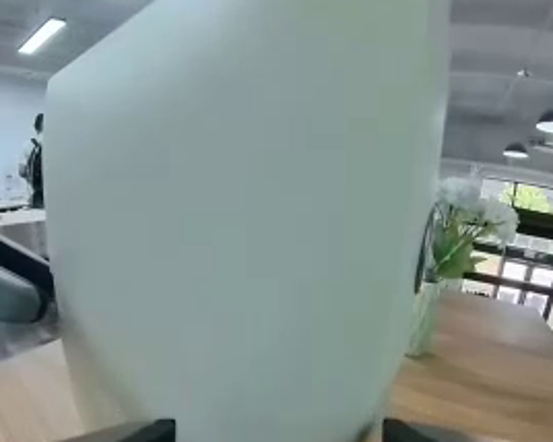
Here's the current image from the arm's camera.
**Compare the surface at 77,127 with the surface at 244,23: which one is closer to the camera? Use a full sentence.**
Between the surface at 77,127 and the surface at 244,23, the one that comes first in depth is the surface at 244,23.

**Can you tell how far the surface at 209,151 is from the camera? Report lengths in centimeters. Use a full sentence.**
In camera coordinates, the surface at 209,151 has a depth of 9.6 cm.

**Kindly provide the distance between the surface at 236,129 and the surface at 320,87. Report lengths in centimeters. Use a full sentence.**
The actual distance between the surface at 236,129 and the surface at 320,87 is close to 2.7 cm.

